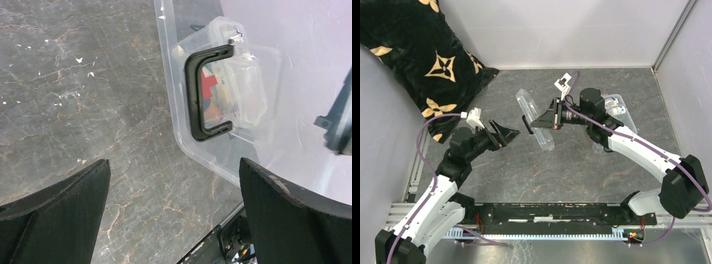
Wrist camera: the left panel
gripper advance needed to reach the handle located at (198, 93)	59 millimeters.
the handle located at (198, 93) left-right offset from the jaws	19 millimeters to the right.
